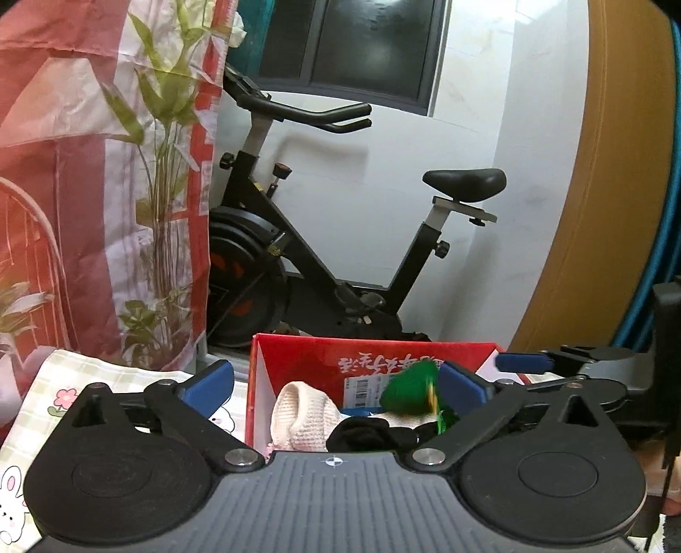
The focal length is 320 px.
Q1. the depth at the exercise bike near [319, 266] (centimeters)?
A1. 99.0

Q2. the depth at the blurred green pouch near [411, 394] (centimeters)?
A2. 30.1

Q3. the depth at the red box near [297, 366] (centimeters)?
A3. 33.8

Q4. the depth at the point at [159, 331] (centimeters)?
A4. 69.4

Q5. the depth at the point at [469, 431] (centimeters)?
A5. 6.8

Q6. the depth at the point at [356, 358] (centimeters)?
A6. 34.5

